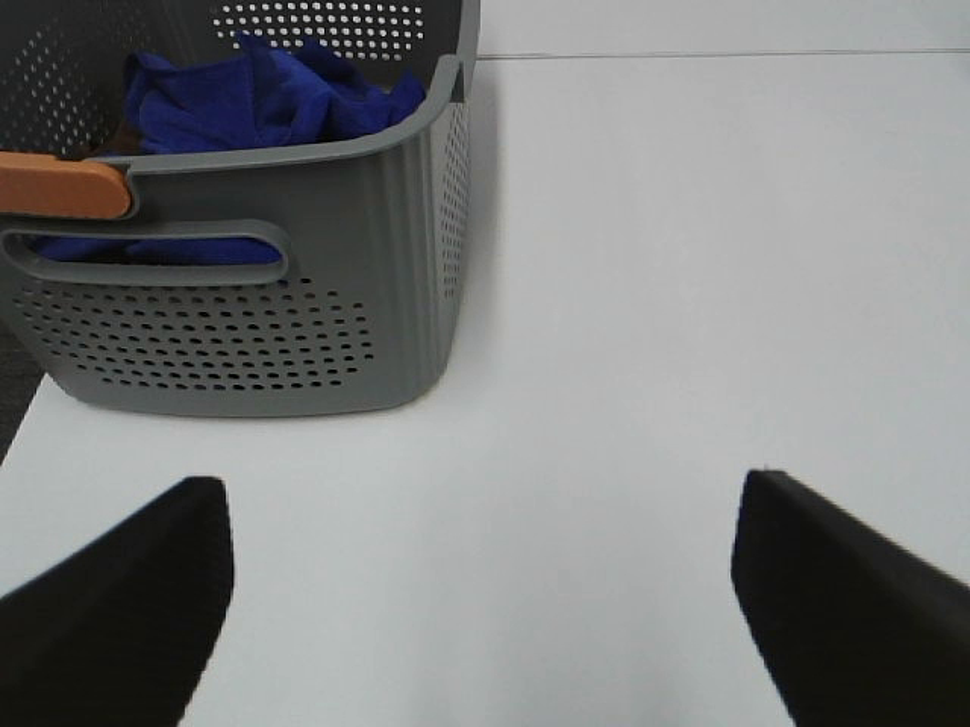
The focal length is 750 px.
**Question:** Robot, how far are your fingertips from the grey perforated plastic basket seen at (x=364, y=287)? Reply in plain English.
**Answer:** I'd put it at 0.236 metres.

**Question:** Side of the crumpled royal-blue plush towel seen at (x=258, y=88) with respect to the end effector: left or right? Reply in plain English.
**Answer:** Hmm, left.

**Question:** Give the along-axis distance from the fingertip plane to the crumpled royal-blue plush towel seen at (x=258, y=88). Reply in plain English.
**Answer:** It's 0.363 metres.

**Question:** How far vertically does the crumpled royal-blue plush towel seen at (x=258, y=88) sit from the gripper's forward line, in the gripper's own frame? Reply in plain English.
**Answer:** 0.049 metres up in the wrist view.

